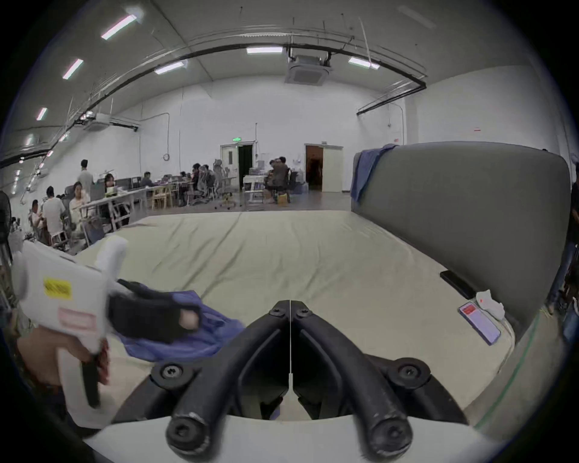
The spot at x=339, y=181 or the spot at x=298, y=256, farther from camera? The spot at x=339, y=181.
Find the depth of the spot at x=191, y=116. 551 centimetres.
Camera-to-spot at x=396, y=135 range? 595 centimetres.
How far does the spot at x=389, y=126 lie from the point of view of this shot? 623 centimetres.
Please report the distance between the lens and the spot at x=387, y=207. 89 centimetres.
